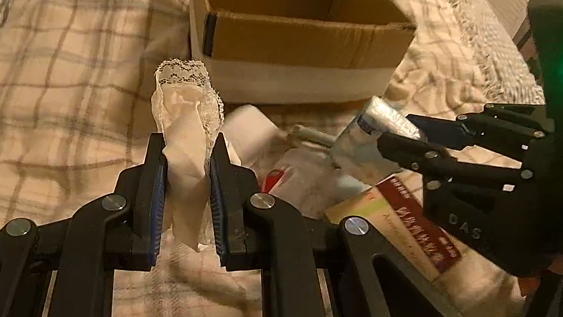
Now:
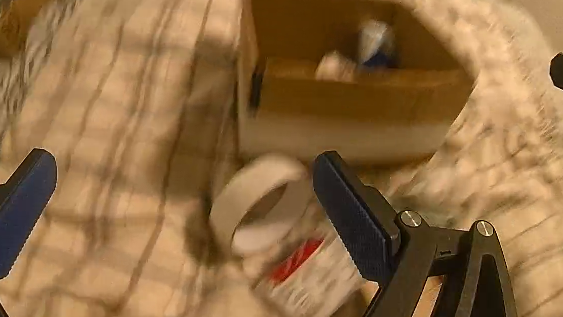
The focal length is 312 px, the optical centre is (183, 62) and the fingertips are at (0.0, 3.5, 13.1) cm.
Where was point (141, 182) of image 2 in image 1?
[108, 129]
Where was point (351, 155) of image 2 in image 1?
[299, 97]
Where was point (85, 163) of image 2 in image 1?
[53, 117]
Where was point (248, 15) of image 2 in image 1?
out of view
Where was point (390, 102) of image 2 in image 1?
[333, 44]
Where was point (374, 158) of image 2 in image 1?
[318, 100]
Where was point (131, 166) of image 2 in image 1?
[97, 115]
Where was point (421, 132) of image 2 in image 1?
[363, 76]
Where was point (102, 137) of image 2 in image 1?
[66, 91]
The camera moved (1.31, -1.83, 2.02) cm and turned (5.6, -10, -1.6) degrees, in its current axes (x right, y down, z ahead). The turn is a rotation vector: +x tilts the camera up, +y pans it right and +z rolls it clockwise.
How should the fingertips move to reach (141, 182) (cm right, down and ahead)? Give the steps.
Same point in image 1: (108, 129)
Lens distortion: too large to triangulate
Depth ≈ 25.8 cm
Right of the camera ≈ -3.7 cm
Down from the camera ≈ 10.5 cm
From the fingertips = (right, down, depth) - fingertips = (-3.7, 10.5, 25.8) - (0.0, 3.5, 13.1) = (-3.7, 7.0, 12.7) cm
Between the fingers? no
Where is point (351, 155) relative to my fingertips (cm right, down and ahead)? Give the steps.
Same point in image 1: (299, 97)
Lens distortion: too large to triangulate
Depth ≈ 23.0 cm
Right of the camera ≈ 14.3 cm
Down from the camera ≈ 8.0 cm
From the fingertips = (right, down, depth) - fingertips = (14.3, 8.0, 23.0) - (0.0, 3.5, 13.1) = (14.3, 4.5, 9.9) cm
Between the fingers? no
